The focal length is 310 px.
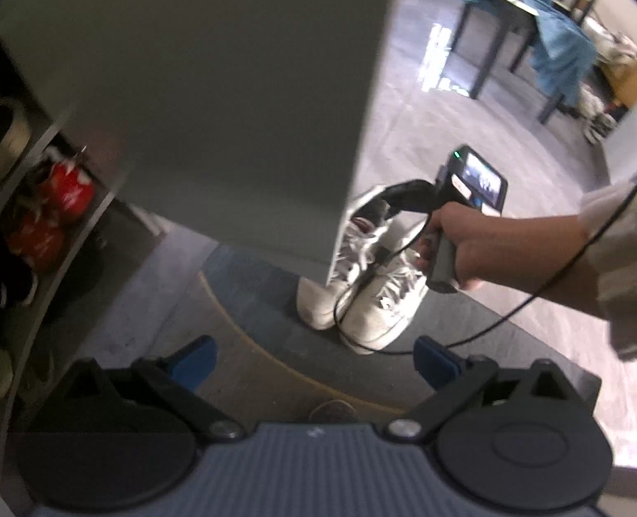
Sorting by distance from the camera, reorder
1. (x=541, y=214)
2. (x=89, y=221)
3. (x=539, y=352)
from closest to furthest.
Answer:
(x=89, y=221) → (x=539, y=352) → (x=541, y=214)

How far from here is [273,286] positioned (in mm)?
545

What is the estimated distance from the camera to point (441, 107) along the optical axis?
800mm

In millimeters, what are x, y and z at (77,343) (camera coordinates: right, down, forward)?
(-506, 174, 486)

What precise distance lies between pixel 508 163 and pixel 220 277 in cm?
80.9

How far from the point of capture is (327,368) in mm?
496

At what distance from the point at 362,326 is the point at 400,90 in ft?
2.375

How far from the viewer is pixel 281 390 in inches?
18.87

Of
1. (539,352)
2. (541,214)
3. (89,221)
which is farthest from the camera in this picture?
(541,214)

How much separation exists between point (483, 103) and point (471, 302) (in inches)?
27.92

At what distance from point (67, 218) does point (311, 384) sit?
0.488m

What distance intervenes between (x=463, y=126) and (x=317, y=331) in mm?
714

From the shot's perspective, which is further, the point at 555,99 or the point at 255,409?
the point at 555,99

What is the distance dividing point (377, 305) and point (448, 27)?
1.408 m

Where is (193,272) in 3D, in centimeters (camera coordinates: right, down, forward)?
(-23.5, 2.6, 54.9)

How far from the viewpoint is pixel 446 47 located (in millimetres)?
965

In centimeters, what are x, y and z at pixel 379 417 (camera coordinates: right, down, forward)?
(10.3, 26.6, 46.4)

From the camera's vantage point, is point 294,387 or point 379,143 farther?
point 379,143

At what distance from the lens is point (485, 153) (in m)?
0.742

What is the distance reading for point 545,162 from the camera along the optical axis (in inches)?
30.01

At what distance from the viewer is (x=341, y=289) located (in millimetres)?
476

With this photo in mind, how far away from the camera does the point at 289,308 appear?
0.532 metres

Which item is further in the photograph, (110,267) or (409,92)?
(409,92)
